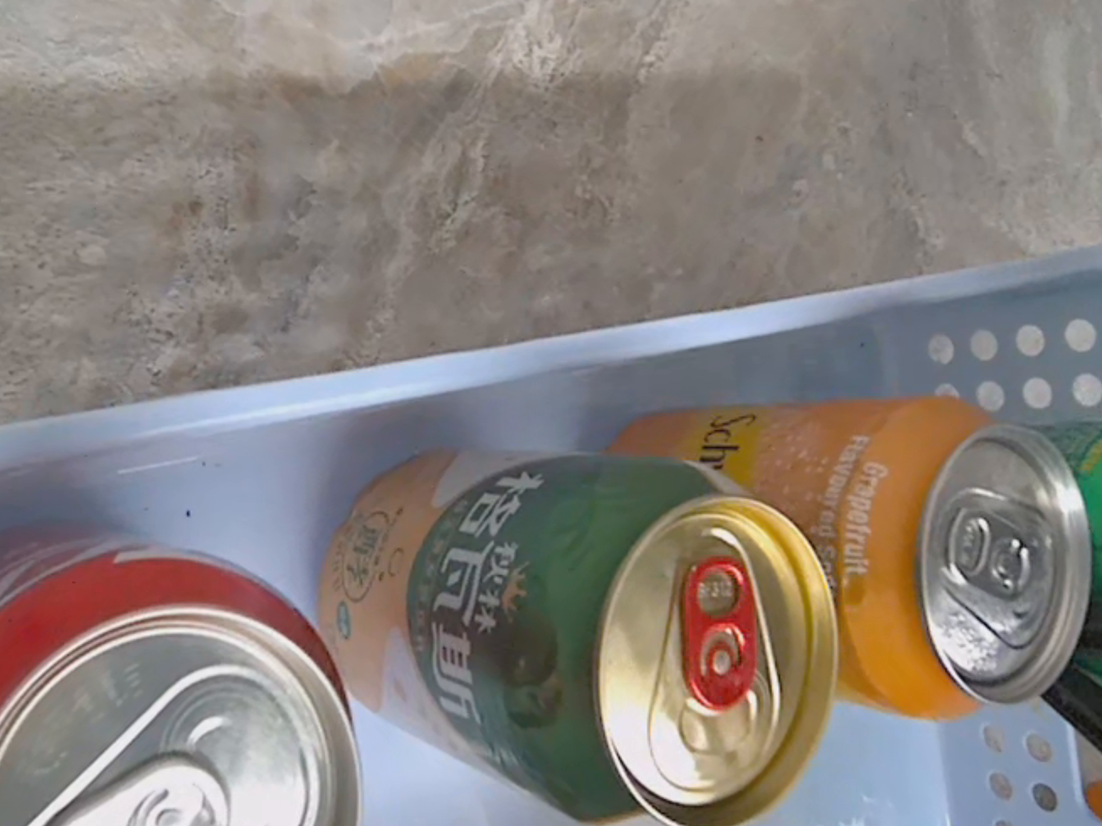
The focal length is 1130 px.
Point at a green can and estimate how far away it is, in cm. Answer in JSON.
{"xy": [573, 609], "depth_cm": 18.5}
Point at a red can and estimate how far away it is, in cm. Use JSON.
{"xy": [113, 693], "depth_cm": 14.5}
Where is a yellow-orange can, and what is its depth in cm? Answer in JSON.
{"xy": [932, 504], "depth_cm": 21.8}
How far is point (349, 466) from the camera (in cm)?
27.8
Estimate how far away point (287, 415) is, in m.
0.193
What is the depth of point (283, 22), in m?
0.277
